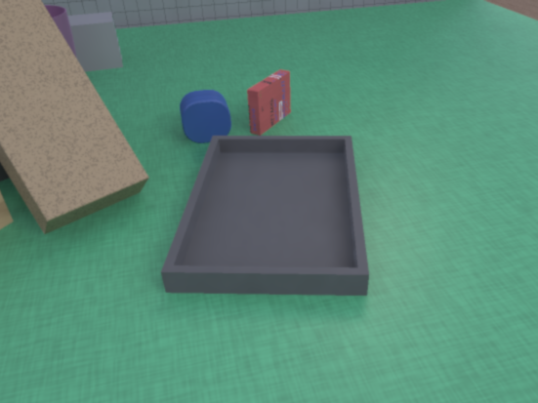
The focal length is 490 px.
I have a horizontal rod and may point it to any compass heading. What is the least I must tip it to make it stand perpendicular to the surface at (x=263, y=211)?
90 deg
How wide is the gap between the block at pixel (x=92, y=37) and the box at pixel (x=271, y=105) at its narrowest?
23.3 centimetres
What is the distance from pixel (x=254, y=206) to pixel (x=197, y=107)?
11.6 centimetres
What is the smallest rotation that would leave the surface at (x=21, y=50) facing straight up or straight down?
44 deg
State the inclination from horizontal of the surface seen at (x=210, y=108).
90 deg
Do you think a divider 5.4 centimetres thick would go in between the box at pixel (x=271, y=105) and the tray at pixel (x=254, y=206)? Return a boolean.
false
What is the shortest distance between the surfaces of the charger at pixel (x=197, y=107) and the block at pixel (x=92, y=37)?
19.3 centimetres
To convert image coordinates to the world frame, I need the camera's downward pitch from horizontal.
33 deg
